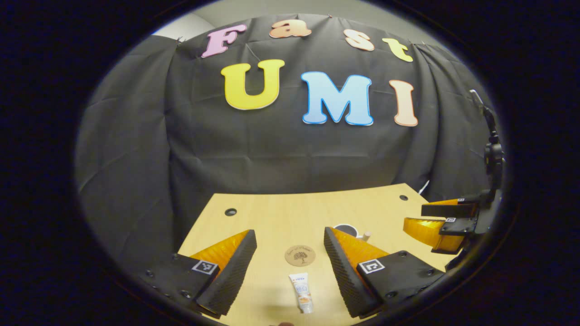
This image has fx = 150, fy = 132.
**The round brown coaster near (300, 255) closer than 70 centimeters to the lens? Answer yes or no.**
Yes.

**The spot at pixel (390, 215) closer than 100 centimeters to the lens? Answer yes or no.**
Yes.

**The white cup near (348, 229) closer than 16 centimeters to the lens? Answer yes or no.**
No.

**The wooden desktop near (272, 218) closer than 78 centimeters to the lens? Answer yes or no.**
Yes.

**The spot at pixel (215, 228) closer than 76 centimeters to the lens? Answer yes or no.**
Yes.

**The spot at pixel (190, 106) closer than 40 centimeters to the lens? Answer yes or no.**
No.

